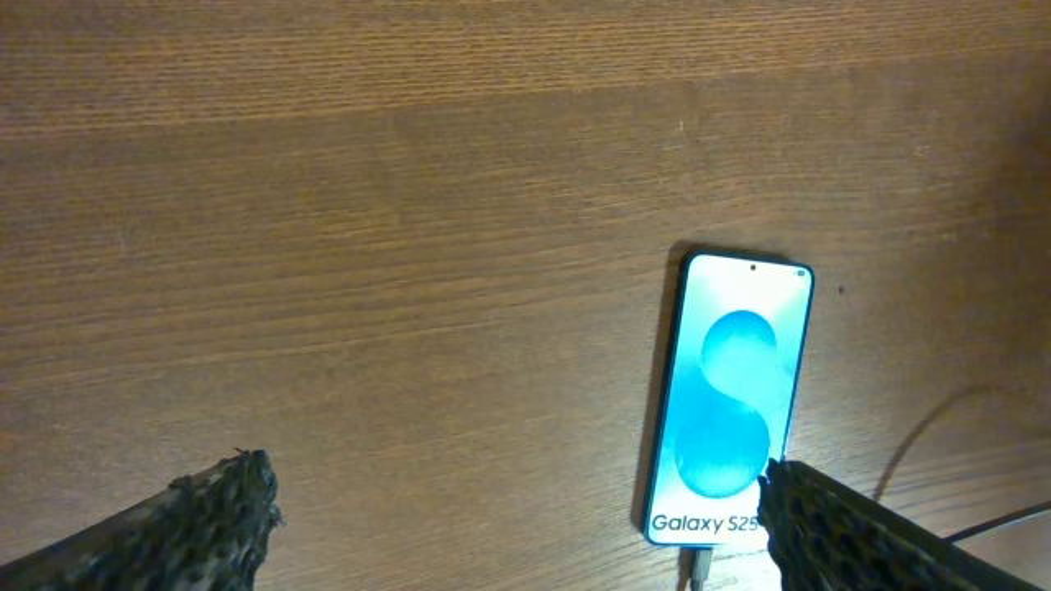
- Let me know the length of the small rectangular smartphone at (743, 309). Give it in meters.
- about 0.157 meters
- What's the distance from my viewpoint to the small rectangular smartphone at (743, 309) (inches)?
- about 11.0 inches
